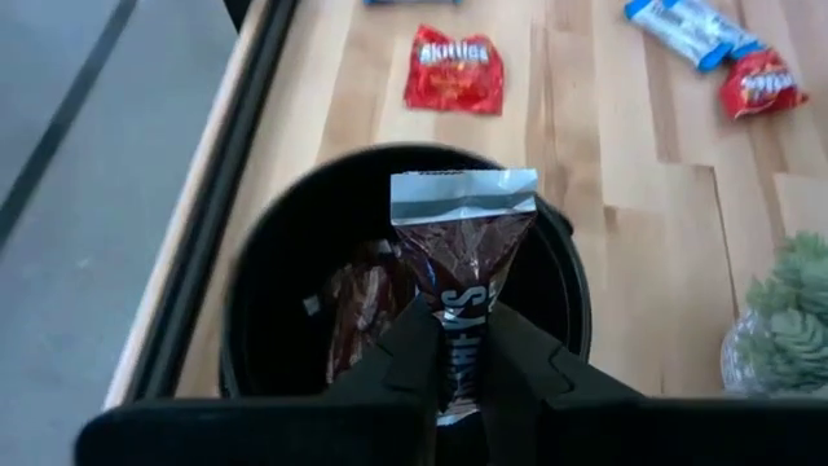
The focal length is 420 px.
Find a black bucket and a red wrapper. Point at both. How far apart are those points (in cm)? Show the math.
Black bucket: pixel (329, 214), depth: about 20.8 cm
Red wrapper: pixel (456, 71), depth: about 33.9 cm
Gap in the image plane: about 14.4 cm
Depth gap = 33.9 - 20.8 = 13.1 cm
Distance = sqrt(gap in the image plane^2 + depth gap^2) = sqrt(14.4^2 + 13.1^2) = 19.5 cm
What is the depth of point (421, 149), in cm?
19.6
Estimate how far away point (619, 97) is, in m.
0.34
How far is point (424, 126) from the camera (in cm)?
33.4
